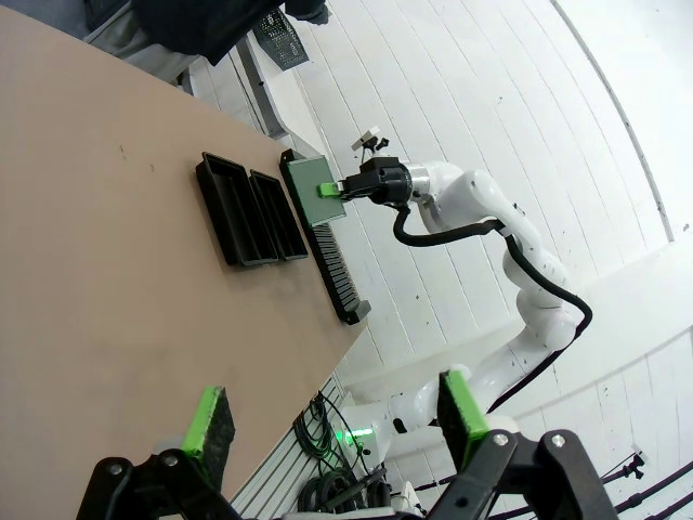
| point-to-point distance pixel (209, 271)–pixel (70, 254) (centimetres) | 22.7 |
| range pixel (209, 307) to pixel (356, 170) (centimetres) | 181.5 |
| pixel (70, 254) camera distance (centimetres) | 29.7 |
